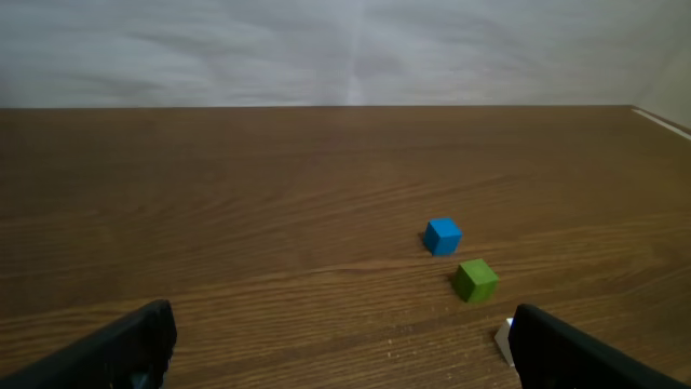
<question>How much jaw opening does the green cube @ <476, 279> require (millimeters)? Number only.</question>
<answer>41</answer>
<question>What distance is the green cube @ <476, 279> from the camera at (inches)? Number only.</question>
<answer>12.2</answer>
